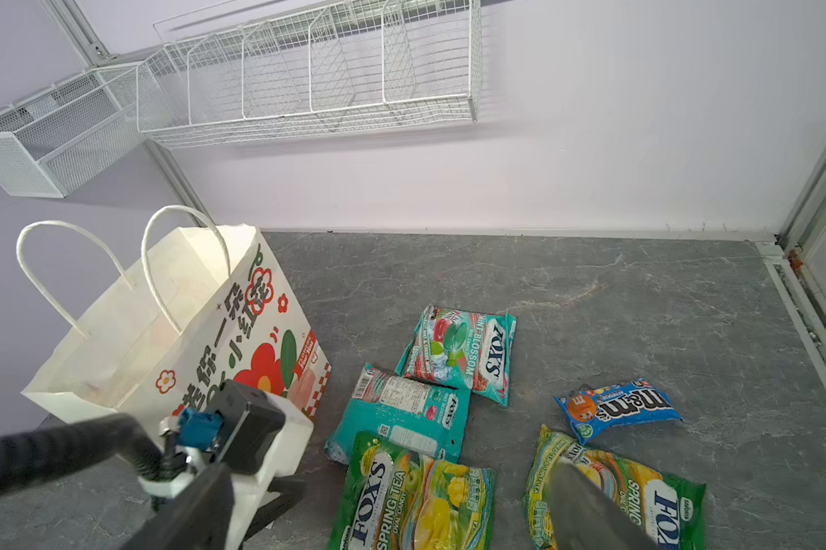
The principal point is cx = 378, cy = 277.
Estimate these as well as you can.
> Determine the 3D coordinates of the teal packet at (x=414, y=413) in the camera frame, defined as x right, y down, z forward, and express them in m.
[0.032, 0.167, 0.471]
